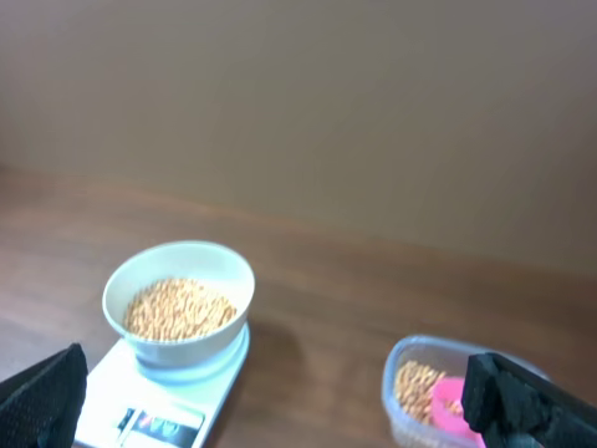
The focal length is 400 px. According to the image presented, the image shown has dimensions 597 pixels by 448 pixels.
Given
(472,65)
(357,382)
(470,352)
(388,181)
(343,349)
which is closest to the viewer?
(470,352)

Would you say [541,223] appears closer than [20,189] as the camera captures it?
Yes

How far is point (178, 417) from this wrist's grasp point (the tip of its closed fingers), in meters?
0.372

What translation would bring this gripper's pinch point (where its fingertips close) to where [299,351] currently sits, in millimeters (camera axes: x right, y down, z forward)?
(5, 128, 420)

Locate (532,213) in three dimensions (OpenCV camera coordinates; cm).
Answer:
(36.7, -1.7, 64.3)

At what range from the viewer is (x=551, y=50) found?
0.528 meters

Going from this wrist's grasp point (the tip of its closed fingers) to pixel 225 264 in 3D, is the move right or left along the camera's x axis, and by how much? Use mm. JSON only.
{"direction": "left", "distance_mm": 89}

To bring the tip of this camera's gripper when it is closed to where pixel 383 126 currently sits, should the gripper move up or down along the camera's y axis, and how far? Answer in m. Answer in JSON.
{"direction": "up", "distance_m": 0.188}

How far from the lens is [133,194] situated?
32.77 inches

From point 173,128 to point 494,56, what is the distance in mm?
536

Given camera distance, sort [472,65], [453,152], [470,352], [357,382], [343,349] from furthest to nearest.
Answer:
1. [453,152]
2. [472,65]
3. [343,349]
4. [357,382]
5. [470,352]

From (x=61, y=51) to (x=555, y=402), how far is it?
0.889m

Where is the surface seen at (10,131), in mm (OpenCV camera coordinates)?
(-639, -206, 862)

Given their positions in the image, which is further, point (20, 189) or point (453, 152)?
point (20, 189)

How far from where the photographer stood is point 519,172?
0.617m

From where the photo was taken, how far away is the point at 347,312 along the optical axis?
0.575 metres

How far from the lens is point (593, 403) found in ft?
1.554

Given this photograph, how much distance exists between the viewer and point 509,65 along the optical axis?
54.9 cm

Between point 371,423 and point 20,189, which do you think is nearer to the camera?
point 371,423

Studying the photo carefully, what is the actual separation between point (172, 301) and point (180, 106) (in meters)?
0.383

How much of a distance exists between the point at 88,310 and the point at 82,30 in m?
0.493

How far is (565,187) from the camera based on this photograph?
61.0cm

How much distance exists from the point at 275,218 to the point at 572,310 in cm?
50.0

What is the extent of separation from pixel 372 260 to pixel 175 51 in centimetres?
48.2

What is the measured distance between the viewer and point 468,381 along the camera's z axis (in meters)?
0.101

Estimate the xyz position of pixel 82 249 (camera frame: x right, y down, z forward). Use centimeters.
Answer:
(-36.6, 4.3, 66.8)

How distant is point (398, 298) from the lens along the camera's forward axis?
0.609 m
